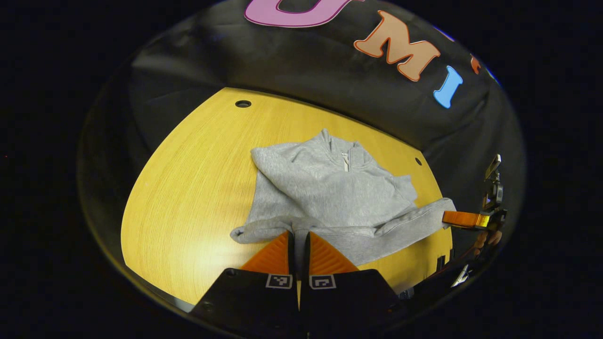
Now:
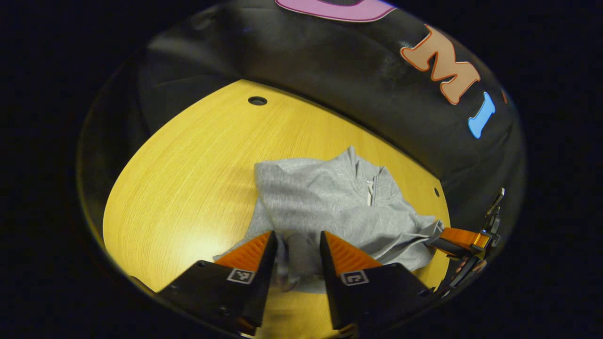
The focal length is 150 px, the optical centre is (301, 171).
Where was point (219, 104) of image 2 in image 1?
[212, 110]
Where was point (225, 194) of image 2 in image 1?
[232, 174]
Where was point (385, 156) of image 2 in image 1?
[359, 134]
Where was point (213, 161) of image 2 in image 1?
[218, 153]
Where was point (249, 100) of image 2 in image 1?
[236, 104]
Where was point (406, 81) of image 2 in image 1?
[364, 69]
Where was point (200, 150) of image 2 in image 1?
[206, 147]
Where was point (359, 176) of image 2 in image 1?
[333, 150]
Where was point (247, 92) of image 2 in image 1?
[233, 98]
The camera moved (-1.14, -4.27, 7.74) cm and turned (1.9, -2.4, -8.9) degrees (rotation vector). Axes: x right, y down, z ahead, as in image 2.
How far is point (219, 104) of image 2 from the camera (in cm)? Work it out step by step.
In image 1: (212, 110)
Lens distortion: too large to triangulate
Estimated depth ≈ 30.8 cm
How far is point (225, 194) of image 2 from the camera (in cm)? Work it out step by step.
In image 1: (232, 174)
Lens distortion: too large to triangulate
Estimated depth ≈ 19.9 cm
